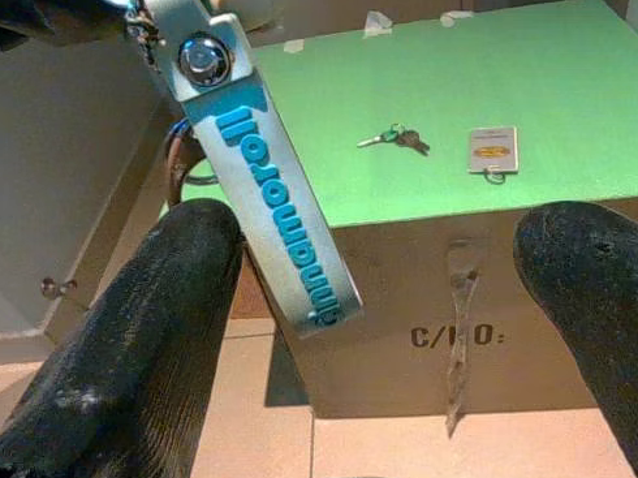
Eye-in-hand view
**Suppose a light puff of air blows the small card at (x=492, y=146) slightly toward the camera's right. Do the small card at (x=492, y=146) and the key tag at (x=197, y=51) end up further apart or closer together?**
further apart

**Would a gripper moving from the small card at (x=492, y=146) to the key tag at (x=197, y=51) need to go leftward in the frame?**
yes

